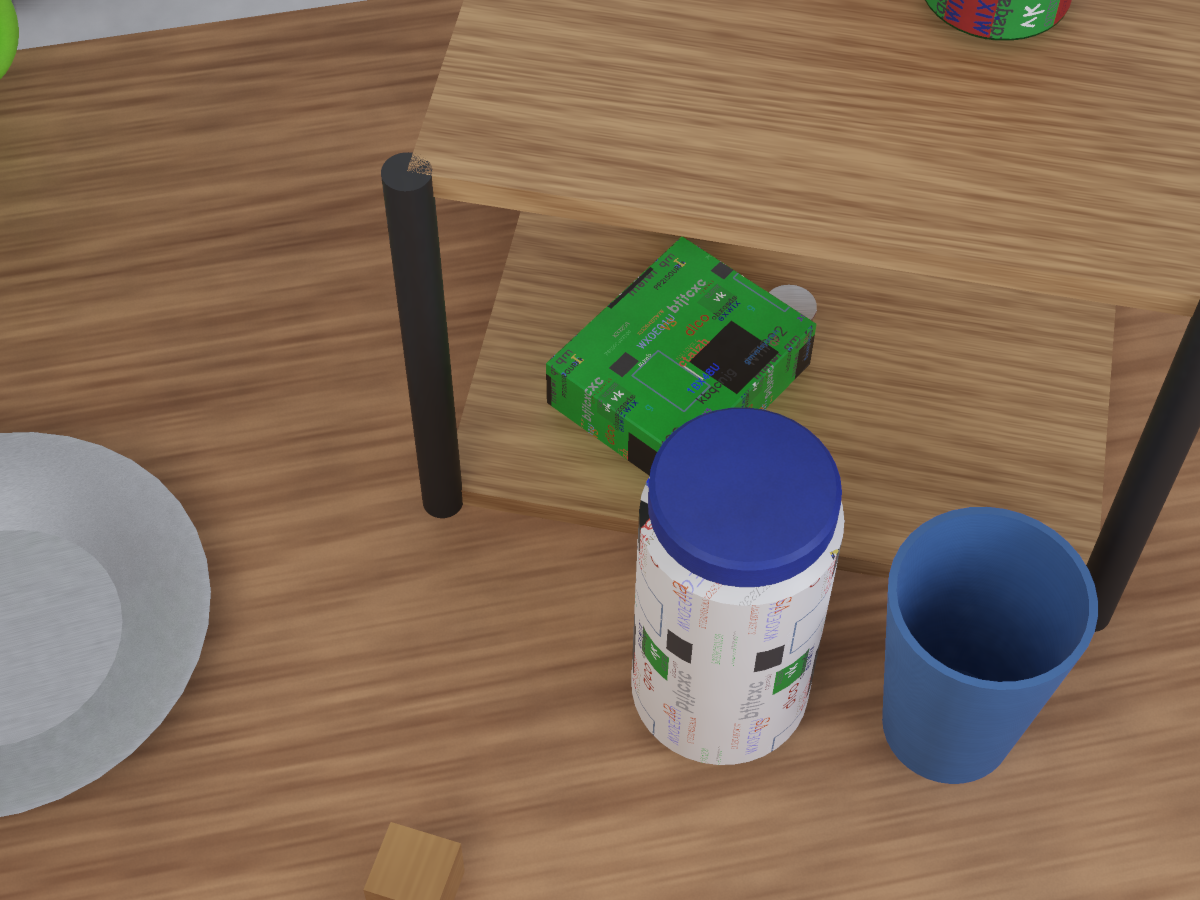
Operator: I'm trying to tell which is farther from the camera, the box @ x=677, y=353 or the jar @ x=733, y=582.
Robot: the box
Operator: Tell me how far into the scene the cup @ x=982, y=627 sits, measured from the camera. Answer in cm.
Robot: 75.0 centimeters
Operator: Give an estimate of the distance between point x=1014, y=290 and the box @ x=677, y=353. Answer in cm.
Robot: 16.3 centimeters
